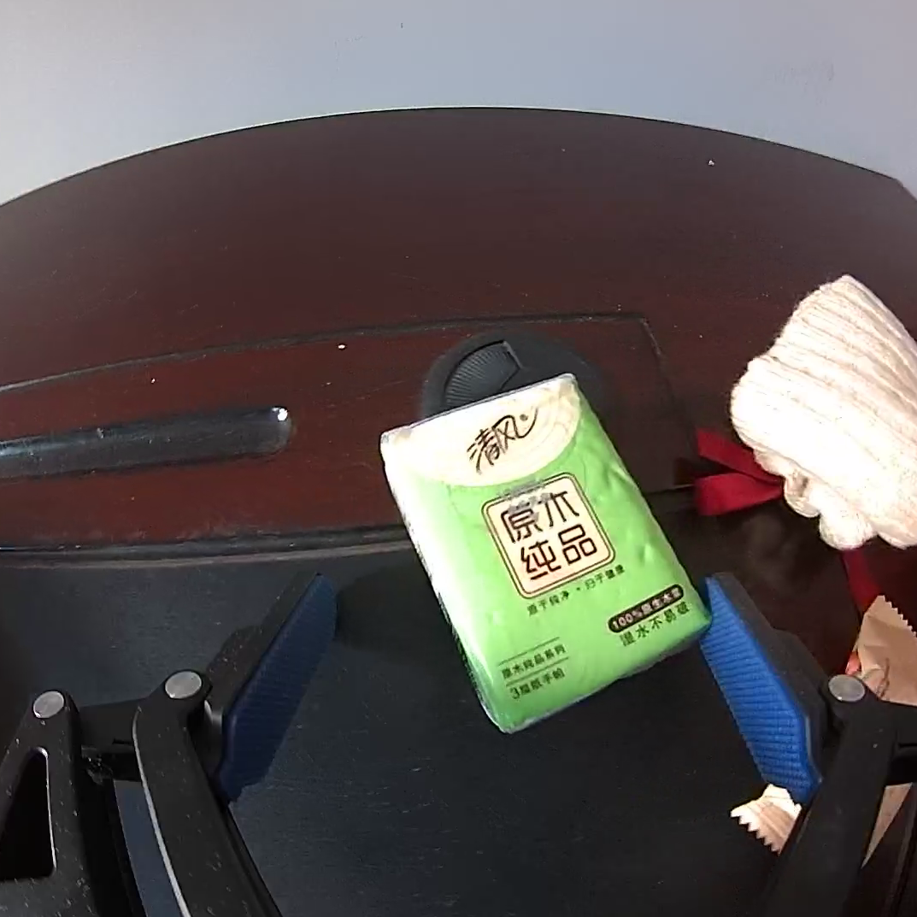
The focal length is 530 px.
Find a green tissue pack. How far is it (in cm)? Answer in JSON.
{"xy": [561, 584], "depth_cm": 10.2}
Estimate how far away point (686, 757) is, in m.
0.108
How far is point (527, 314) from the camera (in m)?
0.183
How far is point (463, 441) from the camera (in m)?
0.114
